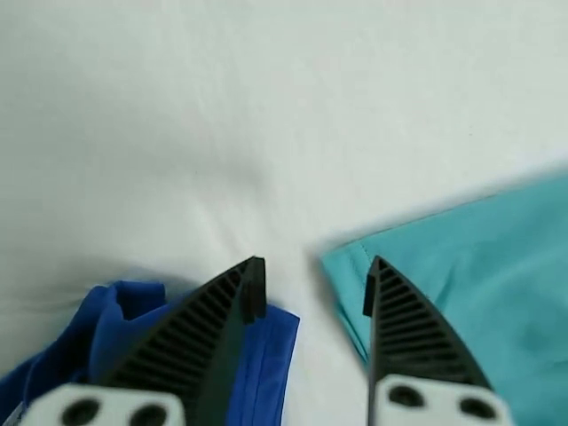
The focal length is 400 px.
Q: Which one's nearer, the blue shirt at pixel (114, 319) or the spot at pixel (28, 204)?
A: blue shirt at pixel (114, 319)
